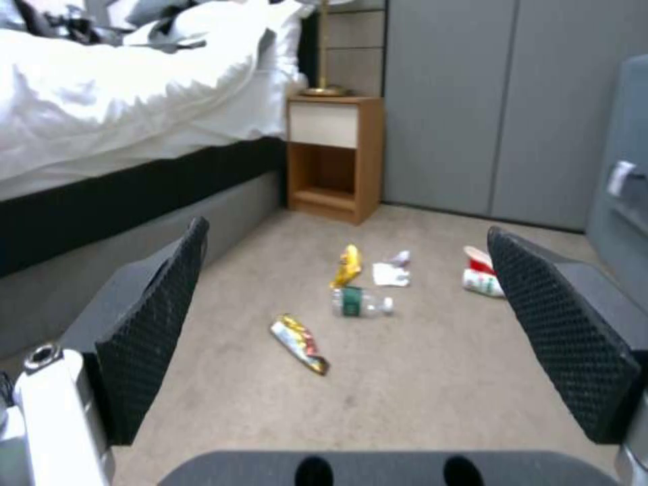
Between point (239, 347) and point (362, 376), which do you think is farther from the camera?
point (239, 347)

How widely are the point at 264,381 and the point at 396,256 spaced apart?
64.4 centimetres

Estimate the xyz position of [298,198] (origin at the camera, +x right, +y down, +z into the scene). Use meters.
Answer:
(-0.131, -0.166, 1.635)

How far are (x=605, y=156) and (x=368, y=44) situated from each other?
104.0cm

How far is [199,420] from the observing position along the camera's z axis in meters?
0.616

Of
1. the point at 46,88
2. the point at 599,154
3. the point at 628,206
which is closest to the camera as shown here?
the point at 46,88

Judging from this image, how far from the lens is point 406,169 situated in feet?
5.483

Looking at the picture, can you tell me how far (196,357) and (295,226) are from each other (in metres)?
0.769

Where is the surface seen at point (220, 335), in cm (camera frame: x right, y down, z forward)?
(-26.3, 17.5, 83.1)

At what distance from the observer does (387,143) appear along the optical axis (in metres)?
1.673

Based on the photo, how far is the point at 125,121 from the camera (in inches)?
31.12

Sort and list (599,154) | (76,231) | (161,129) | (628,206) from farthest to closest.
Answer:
(599,154) → (628,206) → (161,129) → (76,231)

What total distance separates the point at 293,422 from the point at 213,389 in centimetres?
18.6

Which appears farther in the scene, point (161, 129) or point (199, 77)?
point (199, 77)

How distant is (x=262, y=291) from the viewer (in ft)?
3.319

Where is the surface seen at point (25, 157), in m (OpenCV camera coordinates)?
(-0.581, -0.126, 0.636)

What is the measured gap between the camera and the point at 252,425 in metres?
0.606

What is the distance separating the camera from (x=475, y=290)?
1.018 meters

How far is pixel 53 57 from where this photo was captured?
677 mm

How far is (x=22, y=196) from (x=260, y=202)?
86.7 cm

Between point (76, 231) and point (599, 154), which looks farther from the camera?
point (599, 154)

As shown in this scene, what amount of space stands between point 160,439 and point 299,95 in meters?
1.234

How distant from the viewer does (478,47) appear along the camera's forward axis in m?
1.426
